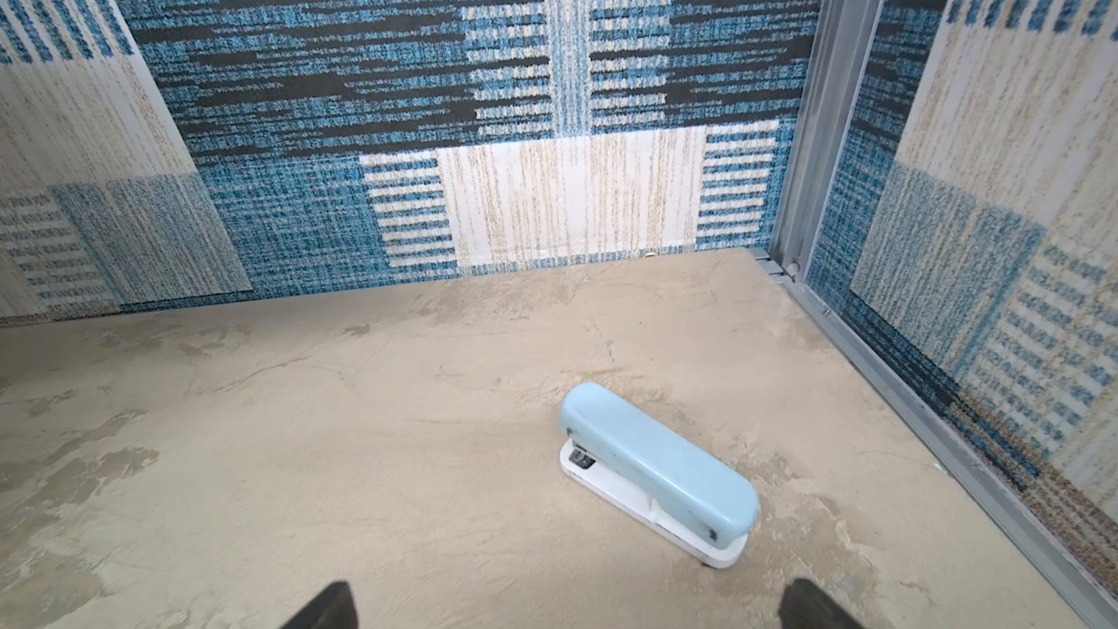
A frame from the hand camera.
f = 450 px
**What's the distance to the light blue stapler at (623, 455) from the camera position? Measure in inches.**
8.6

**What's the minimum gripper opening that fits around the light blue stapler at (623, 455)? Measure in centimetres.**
4.8

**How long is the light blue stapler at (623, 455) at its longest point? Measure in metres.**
0.100

